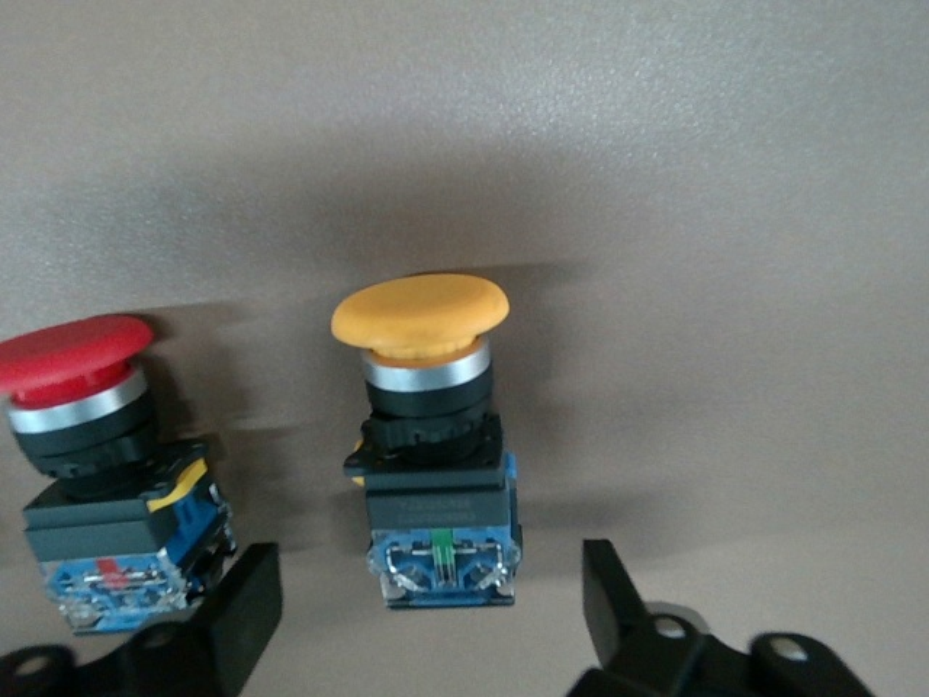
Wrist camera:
[INFO] lens-to-yellow button at (x=427, y=434) distance: 0.127 m.
[INFO] Up/down to aim the fingers at the yellow button at (x=427, y=434) (camera frame): Up.
